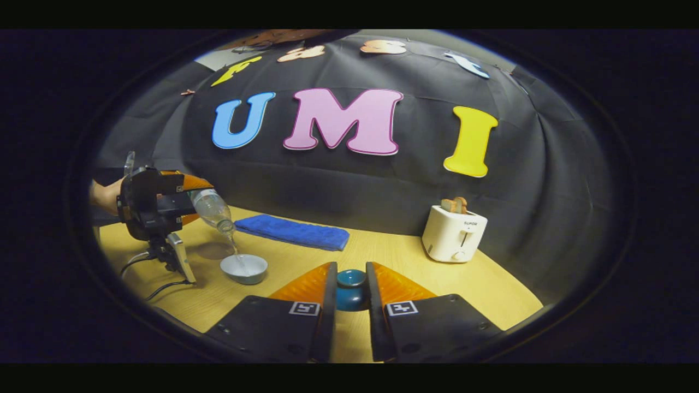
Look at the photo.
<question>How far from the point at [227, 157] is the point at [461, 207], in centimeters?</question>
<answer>91 centimeters</answer>
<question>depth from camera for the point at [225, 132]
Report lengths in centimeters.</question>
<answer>47 centimeters</answer>
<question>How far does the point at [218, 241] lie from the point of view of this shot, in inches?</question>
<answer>12 inches</answer>
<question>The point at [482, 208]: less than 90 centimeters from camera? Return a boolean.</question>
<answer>True</answer>
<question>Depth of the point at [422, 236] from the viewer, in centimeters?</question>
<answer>51 centimeters</answer>
